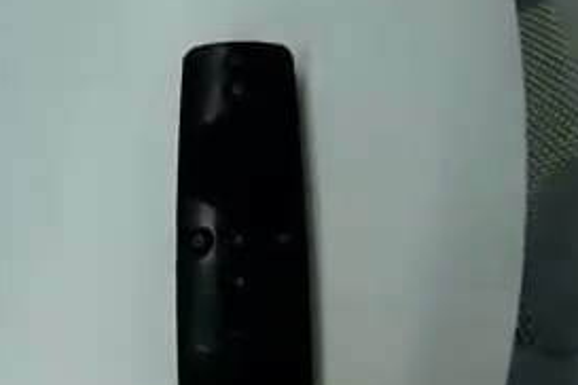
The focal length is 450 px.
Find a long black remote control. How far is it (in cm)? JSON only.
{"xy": [244, 307], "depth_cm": 11.4}
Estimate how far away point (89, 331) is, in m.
0.13
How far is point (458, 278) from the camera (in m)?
0.13
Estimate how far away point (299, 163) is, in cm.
12.8
